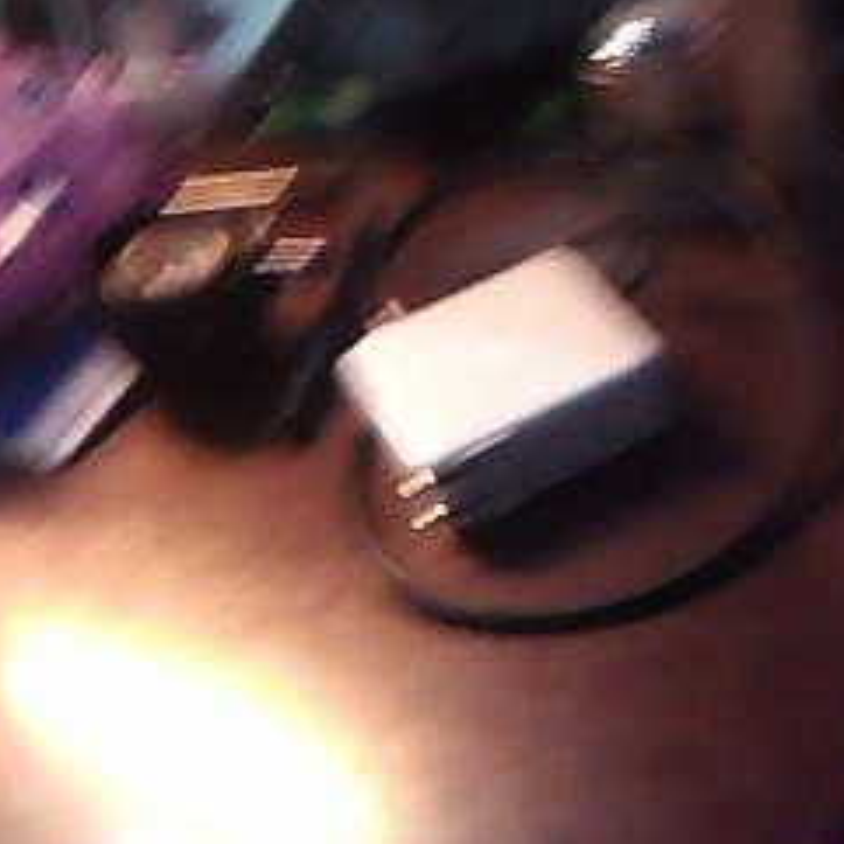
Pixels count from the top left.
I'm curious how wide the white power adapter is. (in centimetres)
8.7 centimeters.
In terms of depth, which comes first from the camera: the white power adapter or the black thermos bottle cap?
The white power adapter.
